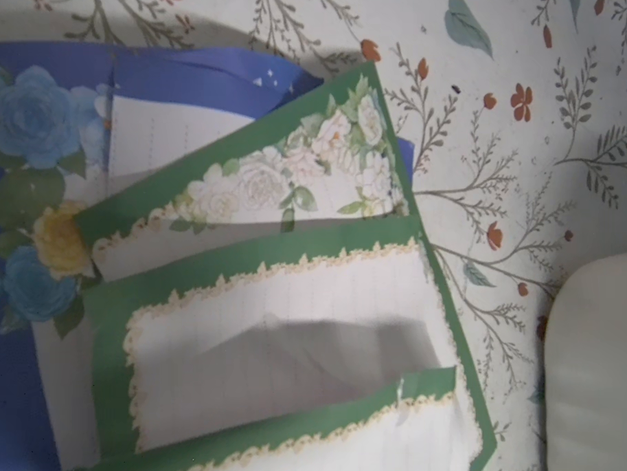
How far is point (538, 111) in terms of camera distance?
0.821ft

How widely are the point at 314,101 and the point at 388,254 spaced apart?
0.06 metres

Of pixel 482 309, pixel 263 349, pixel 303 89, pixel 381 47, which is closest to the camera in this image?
pixel 263 349

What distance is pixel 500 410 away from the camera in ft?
0.75

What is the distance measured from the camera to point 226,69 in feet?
0.43

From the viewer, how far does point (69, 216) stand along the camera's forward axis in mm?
109

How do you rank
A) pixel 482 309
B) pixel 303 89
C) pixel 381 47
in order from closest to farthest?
pixel 303 89, pixel 381 47, pixel 482 309

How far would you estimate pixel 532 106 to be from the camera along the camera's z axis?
0.813ft

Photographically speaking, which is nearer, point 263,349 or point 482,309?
point 263,349

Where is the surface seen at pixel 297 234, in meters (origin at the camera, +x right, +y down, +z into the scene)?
(-0.006, 0.000, 0.144)

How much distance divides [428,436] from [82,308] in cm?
11.7

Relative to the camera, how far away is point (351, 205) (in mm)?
161

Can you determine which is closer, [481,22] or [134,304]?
[134,304]

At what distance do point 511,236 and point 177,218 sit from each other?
0.554 feet

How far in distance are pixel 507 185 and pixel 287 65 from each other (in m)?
0.13

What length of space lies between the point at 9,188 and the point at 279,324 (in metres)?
0.08

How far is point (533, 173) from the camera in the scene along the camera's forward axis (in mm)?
247

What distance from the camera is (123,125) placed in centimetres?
11.4

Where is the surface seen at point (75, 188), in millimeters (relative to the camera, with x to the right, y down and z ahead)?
(-60, -11, 110)

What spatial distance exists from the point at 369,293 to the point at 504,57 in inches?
5.19

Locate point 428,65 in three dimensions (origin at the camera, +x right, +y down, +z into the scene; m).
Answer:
(0.043, -0.062, 0.206)

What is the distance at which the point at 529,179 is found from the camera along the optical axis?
0.24 metres

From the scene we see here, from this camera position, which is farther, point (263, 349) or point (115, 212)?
point (263, 349)
